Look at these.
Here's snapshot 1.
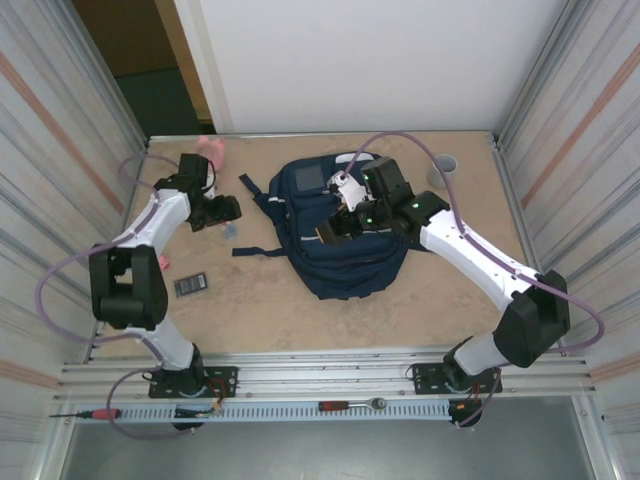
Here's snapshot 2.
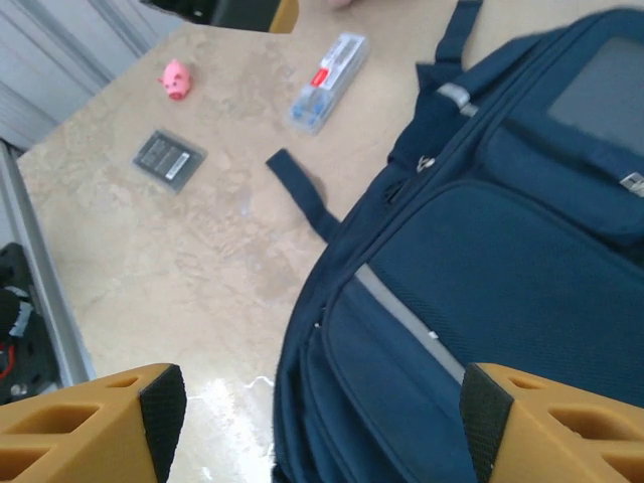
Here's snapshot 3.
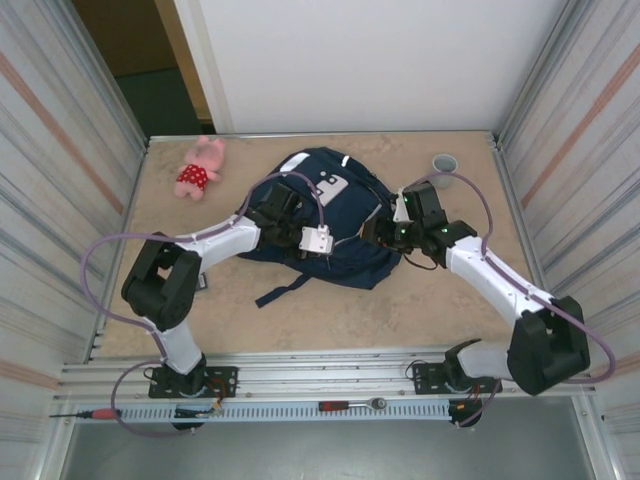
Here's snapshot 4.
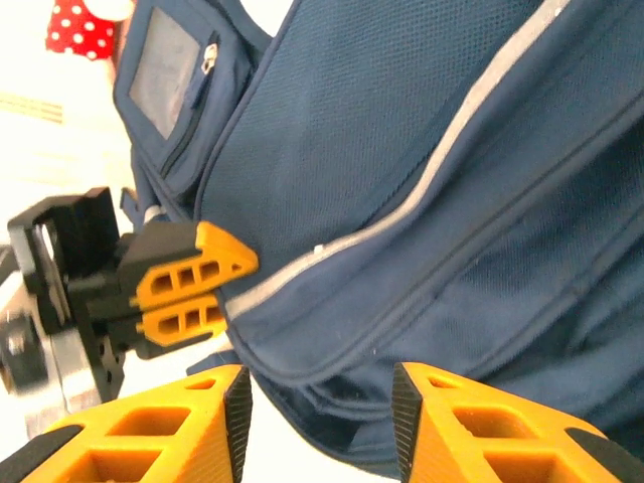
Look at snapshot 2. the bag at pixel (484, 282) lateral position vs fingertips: 0.093 meters right
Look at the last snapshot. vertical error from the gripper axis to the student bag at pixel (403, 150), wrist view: 0.033 meters up
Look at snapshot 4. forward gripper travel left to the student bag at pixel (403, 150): 0.089 meters
